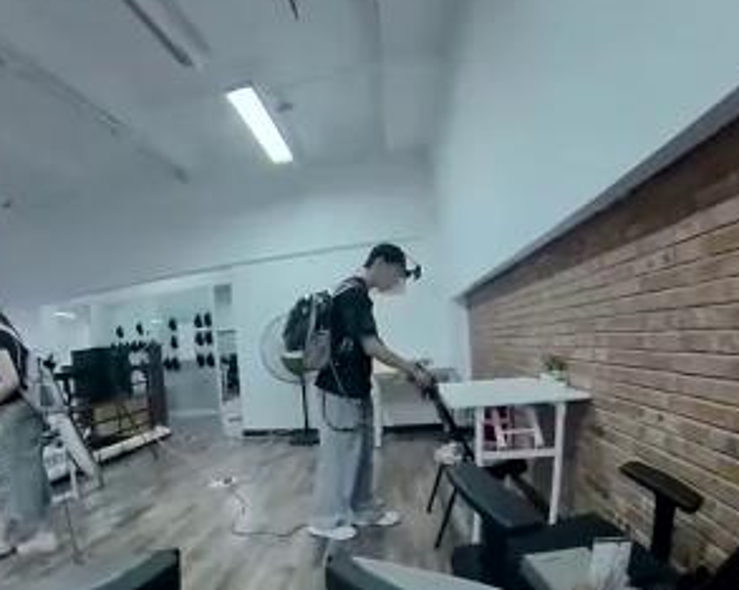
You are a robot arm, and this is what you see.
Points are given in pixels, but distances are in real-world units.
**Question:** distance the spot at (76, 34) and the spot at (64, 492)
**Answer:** Around 331 centimeters.

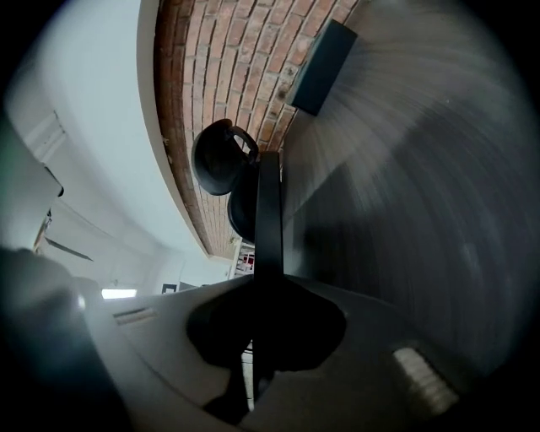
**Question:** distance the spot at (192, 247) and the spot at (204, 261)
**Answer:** Around 125 centimeters.

